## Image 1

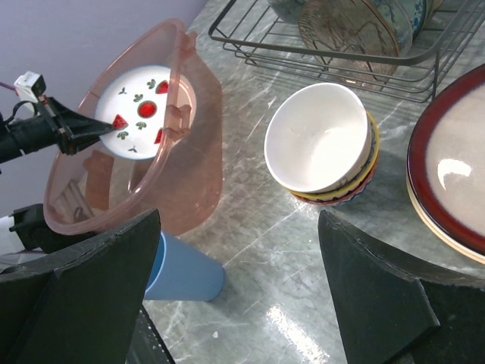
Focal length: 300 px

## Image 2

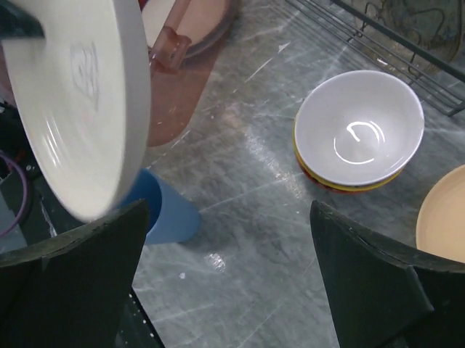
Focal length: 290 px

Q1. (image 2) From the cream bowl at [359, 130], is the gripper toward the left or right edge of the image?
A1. Left

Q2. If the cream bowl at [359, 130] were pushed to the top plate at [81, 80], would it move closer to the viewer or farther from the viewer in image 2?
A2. Closer

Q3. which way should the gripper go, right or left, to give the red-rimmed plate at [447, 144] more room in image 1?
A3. Left

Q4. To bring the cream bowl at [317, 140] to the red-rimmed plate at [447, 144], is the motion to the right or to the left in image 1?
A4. Right

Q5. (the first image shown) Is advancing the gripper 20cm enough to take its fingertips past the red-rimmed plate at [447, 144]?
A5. Yes

